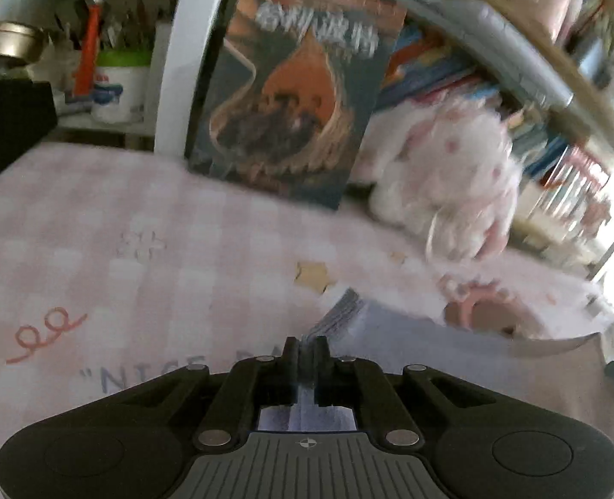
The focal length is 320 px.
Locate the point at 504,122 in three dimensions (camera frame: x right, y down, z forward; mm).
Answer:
(324, -214, 428)

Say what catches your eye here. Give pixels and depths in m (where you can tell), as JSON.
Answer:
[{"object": "white-and-pink plush toy", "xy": [450, 175], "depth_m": 0.315}, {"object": "garment", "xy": [398, 335]}, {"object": "pink checked counter", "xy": [107, 210], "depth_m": 0.238}, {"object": "upright book", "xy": [291, 95], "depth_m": 0.285}]

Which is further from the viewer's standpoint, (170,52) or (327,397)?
(170,52)

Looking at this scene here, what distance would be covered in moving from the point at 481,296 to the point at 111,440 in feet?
1.188

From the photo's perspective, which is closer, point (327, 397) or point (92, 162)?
point (327, 397)

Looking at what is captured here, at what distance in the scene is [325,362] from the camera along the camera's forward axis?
0.105 meters

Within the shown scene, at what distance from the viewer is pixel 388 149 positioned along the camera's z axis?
33.3 cm

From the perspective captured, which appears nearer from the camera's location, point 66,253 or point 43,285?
point 43,285

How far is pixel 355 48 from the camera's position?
0.864 feet

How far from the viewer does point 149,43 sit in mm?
383

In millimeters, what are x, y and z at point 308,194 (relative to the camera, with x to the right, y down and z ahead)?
(2, -56, 322)

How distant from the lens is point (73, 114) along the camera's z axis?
13.30 inches

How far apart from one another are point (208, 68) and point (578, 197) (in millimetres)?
711

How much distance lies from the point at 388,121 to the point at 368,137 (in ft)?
0.101

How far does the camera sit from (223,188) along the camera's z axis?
12.39 inches

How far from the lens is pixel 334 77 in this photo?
276 mm

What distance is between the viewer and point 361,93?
0.280 meters

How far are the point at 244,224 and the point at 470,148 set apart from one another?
0.245 m
